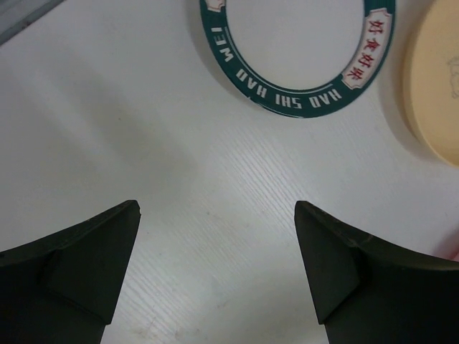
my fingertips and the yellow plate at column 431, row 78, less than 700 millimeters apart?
Yes.
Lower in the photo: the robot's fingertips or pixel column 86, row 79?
The robot's fingertips.
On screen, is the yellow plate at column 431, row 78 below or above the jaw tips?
Above.
